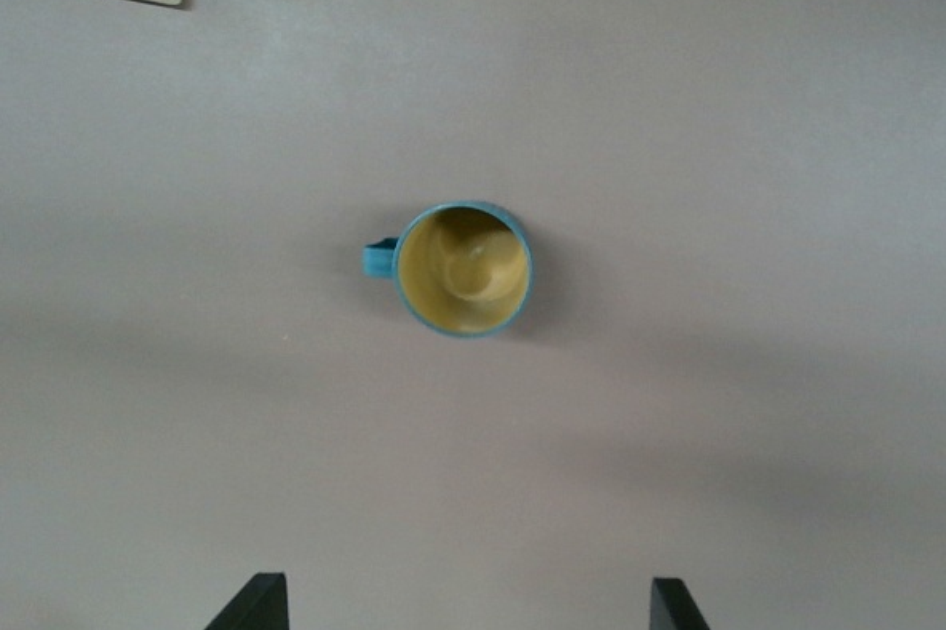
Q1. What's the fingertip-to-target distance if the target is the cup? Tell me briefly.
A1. Approximately 33.0 centimeters.

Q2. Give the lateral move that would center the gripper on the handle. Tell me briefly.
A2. It comes to 7.2 centimeters left.

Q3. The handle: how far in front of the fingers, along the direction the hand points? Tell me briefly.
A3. Estimated 23.1 centimeters.

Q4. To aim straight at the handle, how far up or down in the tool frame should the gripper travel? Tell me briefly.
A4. That's 10.2 centimeters up, gripper frame.

